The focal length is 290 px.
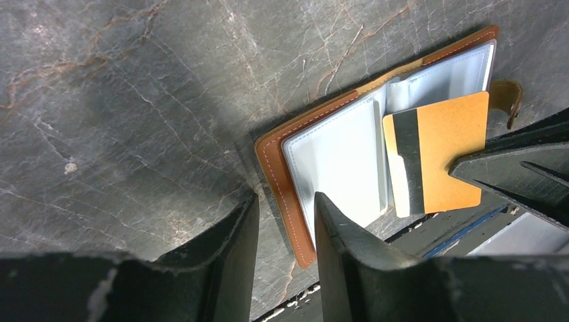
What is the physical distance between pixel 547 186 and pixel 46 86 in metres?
0.241

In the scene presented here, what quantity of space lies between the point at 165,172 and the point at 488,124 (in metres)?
0.236

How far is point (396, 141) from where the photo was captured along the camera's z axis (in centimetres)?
16.6

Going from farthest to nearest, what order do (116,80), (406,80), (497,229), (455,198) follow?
1. (497,229)
2. (455,198)
3. (406,80)
4. (116,80)

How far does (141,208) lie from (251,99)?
0.067m

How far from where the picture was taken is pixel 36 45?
8.4cm

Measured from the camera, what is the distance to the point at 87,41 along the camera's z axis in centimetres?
8.9

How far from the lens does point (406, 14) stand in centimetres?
13.9

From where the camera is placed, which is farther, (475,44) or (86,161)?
(475,44)

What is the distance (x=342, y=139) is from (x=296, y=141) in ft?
0.094

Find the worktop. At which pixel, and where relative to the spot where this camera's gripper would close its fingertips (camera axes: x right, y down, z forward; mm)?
(121, 101), offset (-57, -40, -48)

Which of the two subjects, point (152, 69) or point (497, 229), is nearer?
point (152, 69)

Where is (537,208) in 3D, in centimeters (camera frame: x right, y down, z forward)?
(14.6, 2.8, 16.9)

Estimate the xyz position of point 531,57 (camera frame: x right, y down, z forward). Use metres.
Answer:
(0.176, -0.076, 0.208)

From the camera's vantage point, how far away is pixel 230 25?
10.6cm

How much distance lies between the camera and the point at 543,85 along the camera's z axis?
9.31 inches

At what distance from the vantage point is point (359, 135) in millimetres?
158

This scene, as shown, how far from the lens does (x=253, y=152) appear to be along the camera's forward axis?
0.452ft

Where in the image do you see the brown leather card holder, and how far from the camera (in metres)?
(272,164), 0.141 metres
